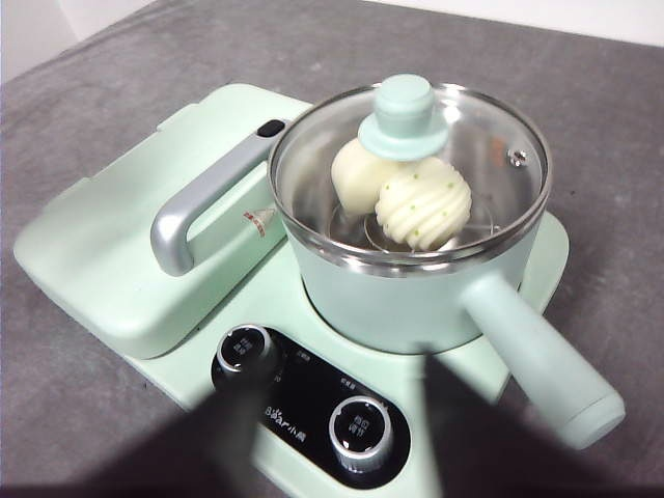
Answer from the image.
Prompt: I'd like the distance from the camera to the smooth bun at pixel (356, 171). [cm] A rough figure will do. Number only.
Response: 30

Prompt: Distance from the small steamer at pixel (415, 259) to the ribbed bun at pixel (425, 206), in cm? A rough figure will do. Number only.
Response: 6

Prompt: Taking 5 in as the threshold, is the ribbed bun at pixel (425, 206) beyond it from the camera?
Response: Yep.

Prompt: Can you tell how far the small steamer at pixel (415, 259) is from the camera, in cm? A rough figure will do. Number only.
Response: 22

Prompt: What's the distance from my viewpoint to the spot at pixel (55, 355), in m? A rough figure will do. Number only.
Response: 0.38

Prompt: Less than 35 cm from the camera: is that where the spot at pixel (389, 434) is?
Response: Yep.

